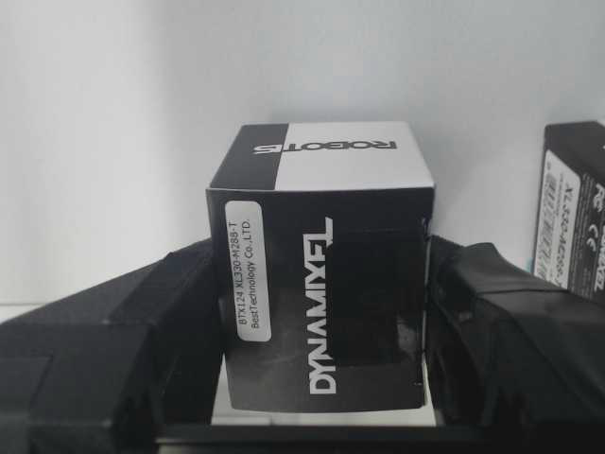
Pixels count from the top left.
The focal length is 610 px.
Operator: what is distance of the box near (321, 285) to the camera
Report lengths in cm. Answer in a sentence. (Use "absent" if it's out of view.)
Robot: The range from the camera to the box near (321, 285) is 12.6 cm.
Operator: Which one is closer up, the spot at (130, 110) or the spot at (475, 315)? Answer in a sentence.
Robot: Of the spot at (130, 110) and the spot at (475, 315), the one in front from the camera's view is the spot at (475, 315).
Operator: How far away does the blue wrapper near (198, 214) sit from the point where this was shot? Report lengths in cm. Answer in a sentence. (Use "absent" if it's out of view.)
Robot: absent
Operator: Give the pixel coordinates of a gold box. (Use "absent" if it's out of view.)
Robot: absent
